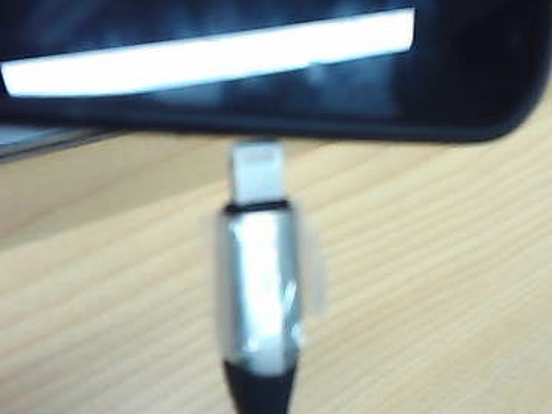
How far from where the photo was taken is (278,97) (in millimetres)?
65

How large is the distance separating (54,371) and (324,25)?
12.0 cm

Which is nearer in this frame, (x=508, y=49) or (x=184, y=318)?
(x=508, y=49)

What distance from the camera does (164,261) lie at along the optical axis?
0.596 feet

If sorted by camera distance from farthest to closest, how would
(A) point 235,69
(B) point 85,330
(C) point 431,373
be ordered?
(C) point 431,373
(B) point 85,330
(A) point 235,69

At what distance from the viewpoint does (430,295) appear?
9.09 inches

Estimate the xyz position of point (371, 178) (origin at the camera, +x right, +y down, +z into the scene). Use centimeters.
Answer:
(3.2, -1.0, 23.2)

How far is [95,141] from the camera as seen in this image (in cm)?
18.0

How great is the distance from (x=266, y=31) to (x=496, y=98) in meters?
0.03

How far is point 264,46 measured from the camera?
6.5 cm

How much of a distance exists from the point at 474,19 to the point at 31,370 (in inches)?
4.90

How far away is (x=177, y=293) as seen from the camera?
7.12 inches

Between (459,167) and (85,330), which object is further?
(459,167)

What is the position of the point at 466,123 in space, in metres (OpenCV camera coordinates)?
(0.021, -0.009, 0.076)

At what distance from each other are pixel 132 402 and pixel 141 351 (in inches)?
0.46

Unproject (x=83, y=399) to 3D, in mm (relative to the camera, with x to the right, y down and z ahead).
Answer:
(-43, 43, 161)

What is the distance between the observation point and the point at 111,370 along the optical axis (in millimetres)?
166

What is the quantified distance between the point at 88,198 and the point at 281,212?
0.339 feet

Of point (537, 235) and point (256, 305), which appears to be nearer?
point (256, 305)

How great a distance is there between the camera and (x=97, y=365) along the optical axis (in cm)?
16.5

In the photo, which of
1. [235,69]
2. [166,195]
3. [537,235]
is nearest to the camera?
[235,69]

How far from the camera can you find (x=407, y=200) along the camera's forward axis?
0.782 feet

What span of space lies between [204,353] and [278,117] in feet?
0.41
